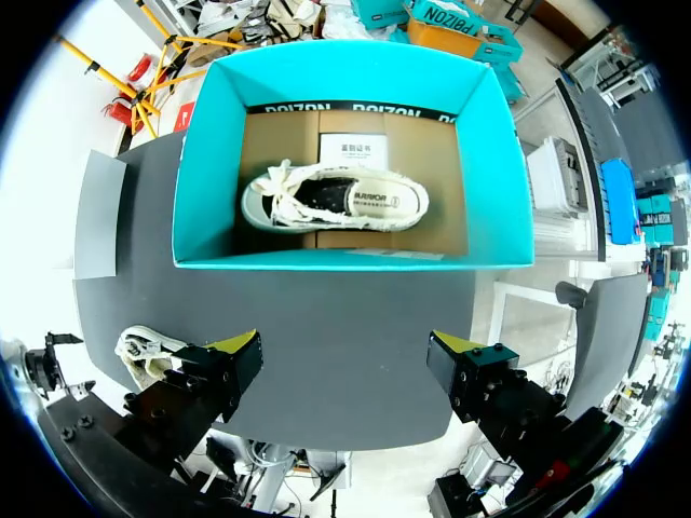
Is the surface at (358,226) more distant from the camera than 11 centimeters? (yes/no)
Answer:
yes
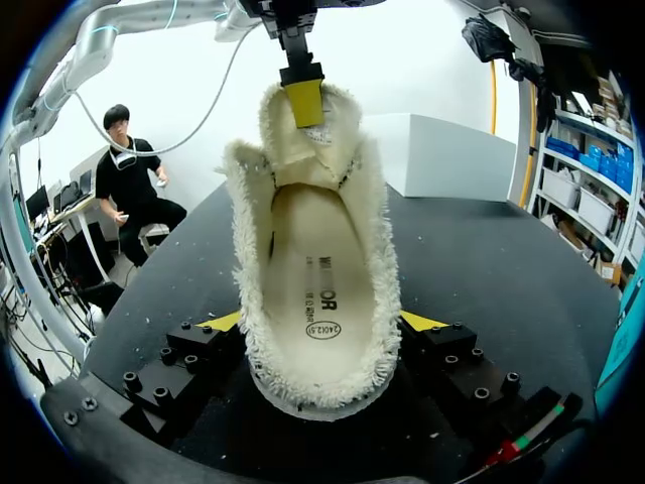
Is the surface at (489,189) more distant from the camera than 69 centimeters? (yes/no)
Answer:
no
